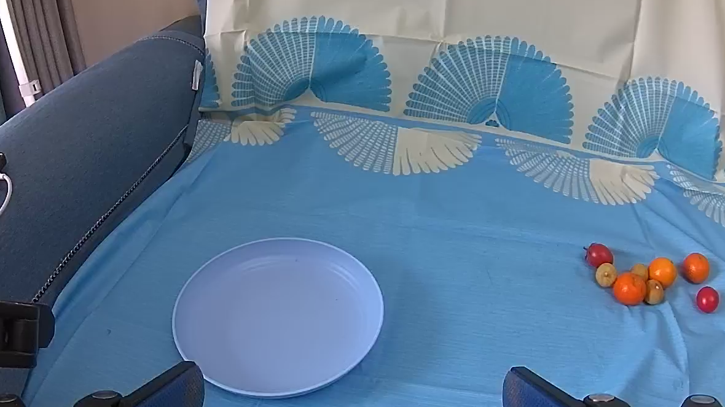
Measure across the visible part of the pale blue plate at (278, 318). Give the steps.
True size ≈ 19.8 cm
Edges: (173, 332), (383, 304)
Size in the image = √((383 - 173)² + (332 - 304)²) = 212 px
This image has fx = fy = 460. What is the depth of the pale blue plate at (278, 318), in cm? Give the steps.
Distance = focal length × true size / size in the image = 460 × 19.8 / 212 = 43.0 cm
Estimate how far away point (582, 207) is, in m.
0.57
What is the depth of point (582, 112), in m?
0.65
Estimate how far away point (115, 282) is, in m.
0.47
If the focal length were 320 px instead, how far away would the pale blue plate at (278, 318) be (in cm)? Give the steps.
Distance = focal length × true size / size in the image = 320 × 19.8 / 212 = 29.9 cm
